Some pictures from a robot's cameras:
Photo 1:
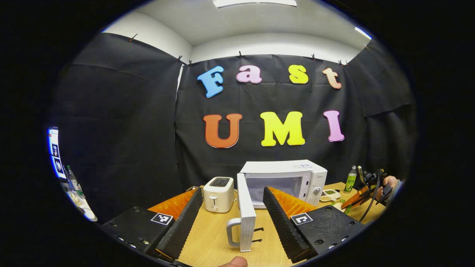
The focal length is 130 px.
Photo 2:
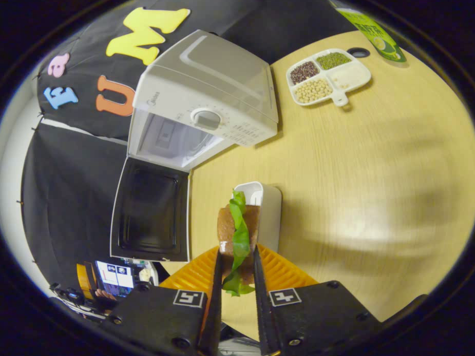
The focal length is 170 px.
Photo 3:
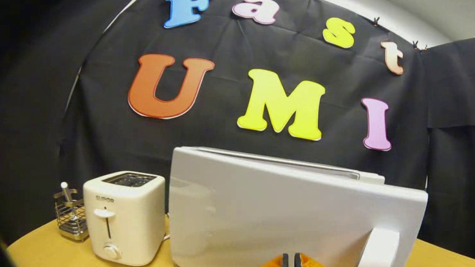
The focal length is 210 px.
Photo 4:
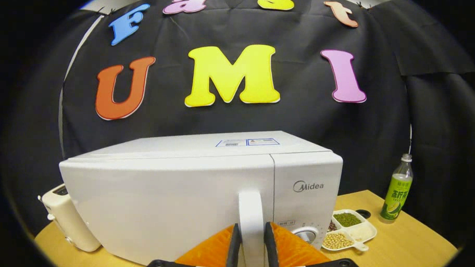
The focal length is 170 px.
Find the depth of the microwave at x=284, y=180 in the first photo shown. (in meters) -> 0.499 m
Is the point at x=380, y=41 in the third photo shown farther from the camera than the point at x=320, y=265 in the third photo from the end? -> yep
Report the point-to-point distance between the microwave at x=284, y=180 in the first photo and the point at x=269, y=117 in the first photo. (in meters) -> 0.558 m
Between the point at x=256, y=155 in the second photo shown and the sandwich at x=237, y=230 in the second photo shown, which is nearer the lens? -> the sandwich at x=237, y=230 in the second photo shown
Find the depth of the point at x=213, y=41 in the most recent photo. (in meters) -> 0.564 m
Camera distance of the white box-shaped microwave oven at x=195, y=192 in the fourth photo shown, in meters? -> 0.146 m
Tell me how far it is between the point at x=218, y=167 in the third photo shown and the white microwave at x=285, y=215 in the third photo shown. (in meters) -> 0.096 m
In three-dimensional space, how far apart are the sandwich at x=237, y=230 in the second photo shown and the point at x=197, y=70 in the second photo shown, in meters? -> 0.239 m
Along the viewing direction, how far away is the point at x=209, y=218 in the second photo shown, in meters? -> 0.402 m
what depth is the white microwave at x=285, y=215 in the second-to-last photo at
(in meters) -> 0.155 m
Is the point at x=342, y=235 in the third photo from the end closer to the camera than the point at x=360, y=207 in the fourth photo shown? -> yep
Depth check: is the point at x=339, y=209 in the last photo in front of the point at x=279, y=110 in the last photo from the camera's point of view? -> yep
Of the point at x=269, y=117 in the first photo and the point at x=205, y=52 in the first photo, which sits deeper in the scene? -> the point at x=205, y=52 in the first photo
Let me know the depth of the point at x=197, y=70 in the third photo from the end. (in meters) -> 0.182 m
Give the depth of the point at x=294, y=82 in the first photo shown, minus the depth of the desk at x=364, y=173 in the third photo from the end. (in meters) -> 0.735 m
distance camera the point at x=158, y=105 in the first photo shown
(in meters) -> 0.794 m
